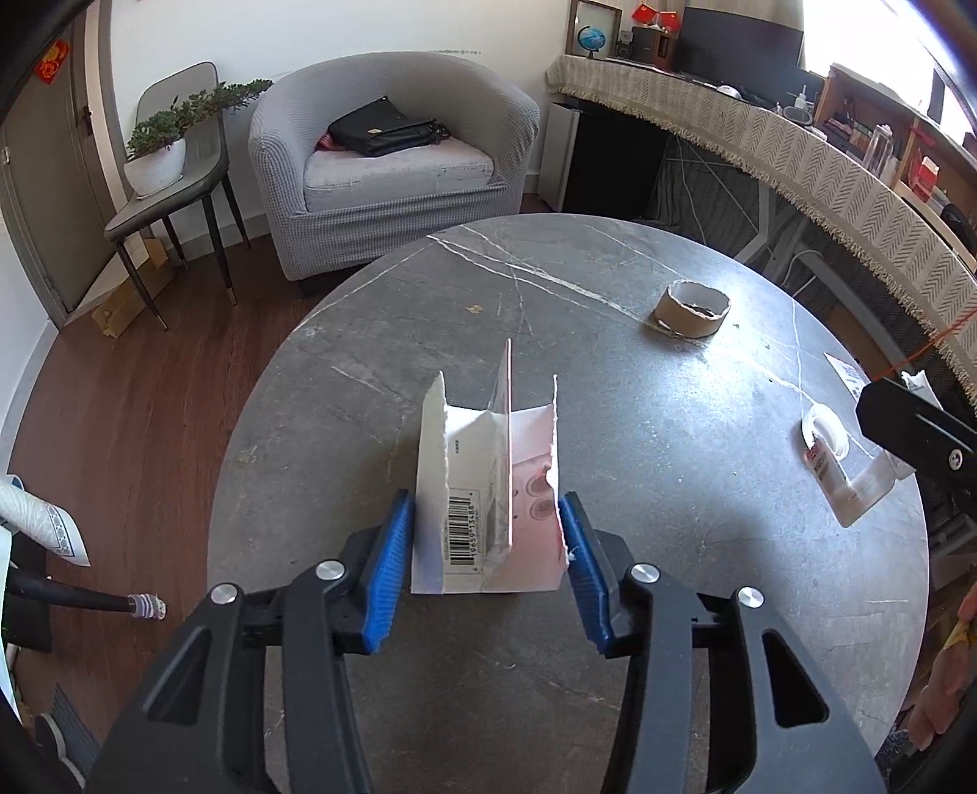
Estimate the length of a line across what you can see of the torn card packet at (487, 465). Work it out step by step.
Physical size ≈ 4.9 cm
Edge pixels: (417, 467), (557, 465)
Size in pixels = √((557 − 417)² + (467 − 465)²) = 140 px
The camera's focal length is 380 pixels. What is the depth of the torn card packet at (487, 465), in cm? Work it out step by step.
Distance = focal length × physical size ÷ size in pixels = 380 × 4.9 ÷ 140 = 13.3 cm
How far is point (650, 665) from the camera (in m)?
0.049
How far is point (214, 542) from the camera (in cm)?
11.6
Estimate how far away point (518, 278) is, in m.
0.225
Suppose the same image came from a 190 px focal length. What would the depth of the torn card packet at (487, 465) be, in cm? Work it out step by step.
Distance = focal length × physical size ÷ size in pixels = 190 × 4.9 ÷ 140 = 6.7 cm
